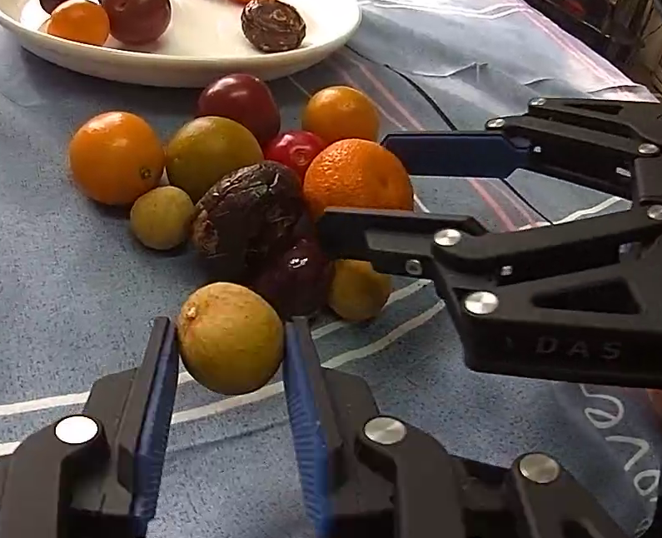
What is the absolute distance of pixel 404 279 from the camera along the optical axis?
210 mm

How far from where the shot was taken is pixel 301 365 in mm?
105

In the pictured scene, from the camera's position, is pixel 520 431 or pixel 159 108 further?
pixel 159 108

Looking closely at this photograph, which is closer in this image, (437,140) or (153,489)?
(153,489)

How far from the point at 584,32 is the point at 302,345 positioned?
48.26 inches

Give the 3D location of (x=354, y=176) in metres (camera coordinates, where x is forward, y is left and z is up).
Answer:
(0.179, -0.009, 0.032)

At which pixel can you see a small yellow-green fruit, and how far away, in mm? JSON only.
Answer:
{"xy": [231, 349], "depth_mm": 108}

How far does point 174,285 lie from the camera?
0.18 meters

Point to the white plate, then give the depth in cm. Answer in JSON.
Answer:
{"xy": [168, 70], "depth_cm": 22.2}

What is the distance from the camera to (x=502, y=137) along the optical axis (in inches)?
7.04

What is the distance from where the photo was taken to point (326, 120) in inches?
8.91

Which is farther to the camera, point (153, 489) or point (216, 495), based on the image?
point (216, 495)

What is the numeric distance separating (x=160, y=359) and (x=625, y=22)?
1.65m

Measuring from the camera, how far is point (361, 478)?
78 millimetres

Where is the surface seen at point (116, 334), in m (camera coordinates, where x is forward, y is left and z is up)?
(0.158, 0.070, -0.023)

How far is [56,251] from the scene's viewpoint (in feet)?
0.56

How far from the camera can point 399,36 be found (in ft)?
1.21

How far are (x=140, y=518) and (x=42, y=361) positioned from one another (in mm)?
100
